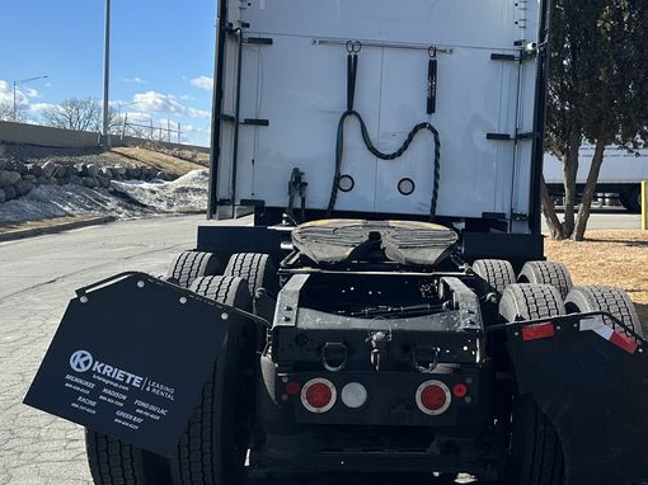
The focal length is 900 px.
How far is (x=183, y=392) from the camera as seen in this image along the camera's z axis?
385cm

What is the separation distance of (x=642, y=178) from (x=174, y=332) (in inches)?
1220

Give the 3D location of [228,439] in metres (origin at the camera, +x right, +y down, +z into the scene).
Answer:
(-0.43, 0.90, 4.19)

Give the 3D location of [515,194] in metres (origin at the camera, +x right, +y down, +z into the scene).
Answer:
(1.42, -0.35, 6.53)

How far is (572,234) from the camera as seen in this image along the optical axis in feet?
59.1

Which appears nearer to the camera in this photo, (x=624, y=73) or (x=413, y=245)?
(x=413, y=245)

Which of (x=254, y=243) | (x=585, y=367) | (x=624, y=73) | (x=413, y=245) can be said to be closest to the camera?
(x=585, y=367)

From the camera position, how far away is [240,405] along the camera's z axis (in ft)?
14.0

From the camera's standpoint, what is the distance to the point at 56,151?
3684 cm

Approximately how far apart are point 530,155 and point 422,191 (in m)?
0.83

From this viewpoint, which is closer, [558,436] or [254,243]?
[558,436]

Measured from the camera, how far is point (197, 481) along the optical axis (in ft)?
13.7

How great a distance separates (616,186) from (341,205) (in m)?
28.9

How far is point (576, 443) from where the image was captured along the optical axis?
3690mm

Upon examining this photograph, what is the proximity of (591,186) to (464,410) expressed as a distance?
1443 cm

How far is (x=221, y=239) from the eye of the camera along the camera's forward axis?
5.94 m

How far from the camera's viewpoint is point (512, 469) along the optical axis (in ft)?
13.3

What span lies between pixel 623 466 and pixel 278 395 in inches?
58.8

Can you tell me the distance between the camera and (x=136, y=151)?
4467 cm

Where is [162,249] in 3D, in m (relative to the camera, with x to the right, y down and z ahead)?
(-3.05, 0.12, 17.46)

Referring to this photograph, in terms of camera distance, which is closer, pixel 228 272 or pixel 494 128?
pixel 228 272

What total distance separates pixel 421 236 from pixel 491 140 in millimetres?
1631

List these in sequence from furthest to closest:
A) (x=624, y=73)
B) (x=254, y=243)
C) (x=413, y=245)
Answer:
(x=624, y=73) → (x=254, y=243) → (x=413, y=245)
